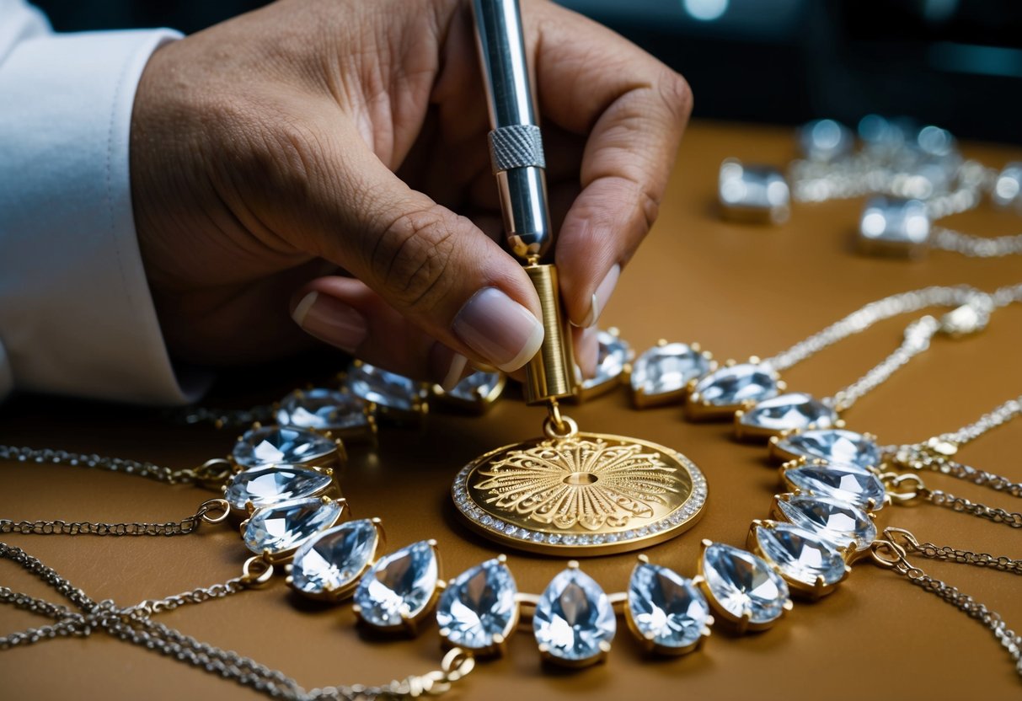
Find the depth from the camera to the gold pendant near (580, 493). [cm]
about 23.0 cm
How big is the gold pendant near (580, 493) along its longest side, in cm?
about 4.0 cm
